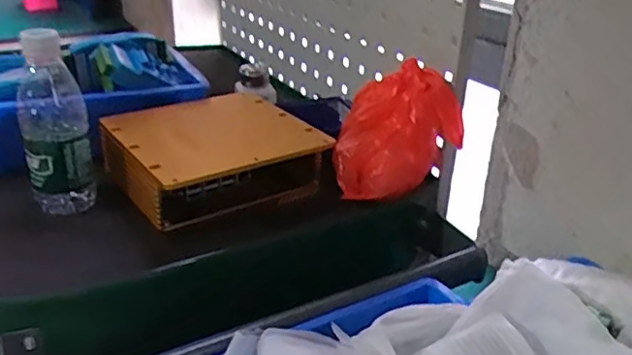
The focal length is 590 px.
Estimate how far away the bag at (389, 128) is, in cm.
61.3
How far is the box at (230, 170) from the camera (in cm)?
63.5
